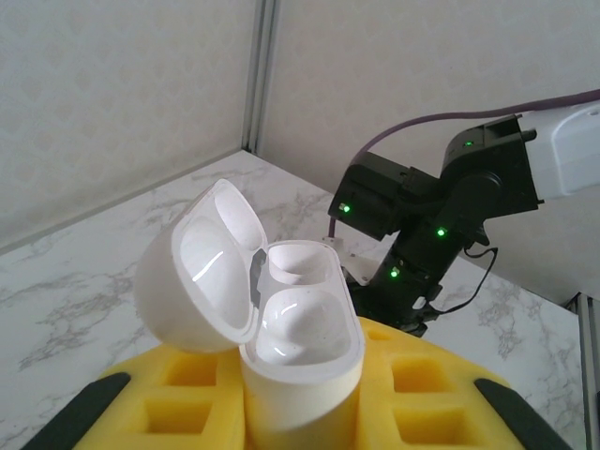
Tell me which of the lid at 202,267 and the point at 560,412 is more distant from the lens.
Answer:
Farther: the point at 560,412
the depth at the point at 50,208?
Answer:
Roughly 53.8 centimeters.
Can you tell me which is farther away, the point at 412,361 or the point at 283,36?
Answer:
I'd go with the point at 283,36.
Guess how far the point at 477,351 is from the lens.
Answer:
Estimated at 49.4 centimeters.
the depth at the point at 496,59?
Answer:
56.9 centimeters, roughly.
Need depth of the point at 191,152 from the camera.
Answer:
It's 74.6 centimeters away.
